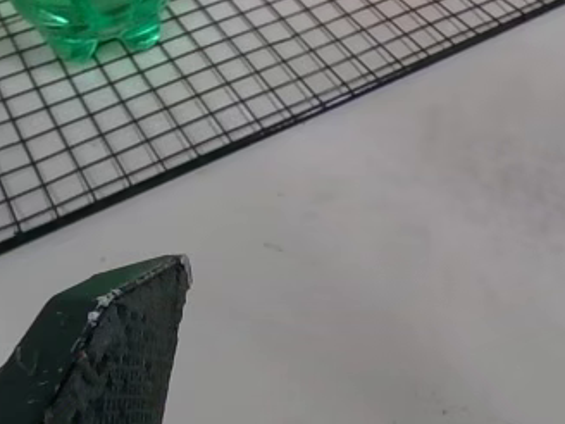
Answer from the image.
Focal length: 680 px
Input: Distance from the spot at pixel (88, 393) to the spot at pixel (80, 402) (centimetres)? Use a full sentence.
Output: Going straight from the spot at pixel (80, 402) to the spot at pixel (88, 393) covers 0.2 cm.
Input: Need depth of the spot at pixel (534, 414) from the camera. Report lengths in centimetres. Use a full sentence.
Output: The spot at pixel (534, 414) appears at a camera distance of 17.1 cm.
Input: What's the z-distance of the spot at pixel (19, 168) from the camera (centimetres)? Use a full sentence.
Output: The camera is separated from the spot at pixel (19, 168) by 24.2 cm.
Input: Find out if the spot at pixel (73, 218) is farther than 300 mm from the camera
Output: No
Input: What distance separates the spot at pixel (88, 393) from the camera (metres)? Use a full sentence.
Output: In this image, the depth of the spot at pixel (88, 393) is roughly 0.071 m.
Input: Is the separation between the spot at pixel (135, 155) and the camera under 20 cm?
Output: No
